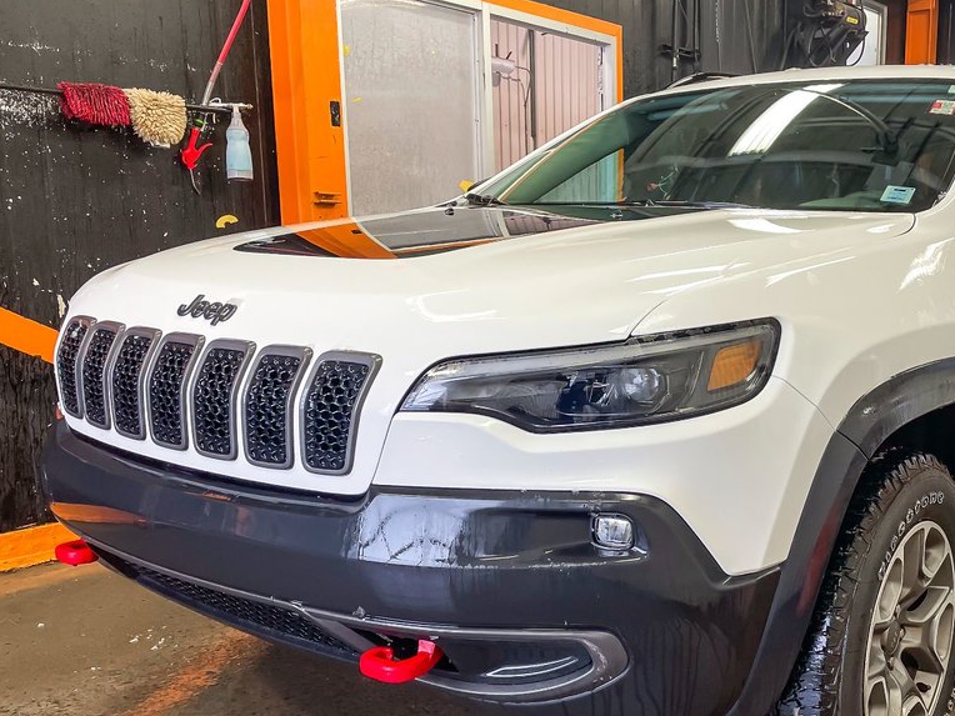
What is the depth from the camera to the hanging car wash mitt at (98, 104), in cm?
361.3
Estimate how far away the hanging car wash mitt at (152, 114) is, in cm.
380.1
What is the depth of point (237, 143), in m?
3.980
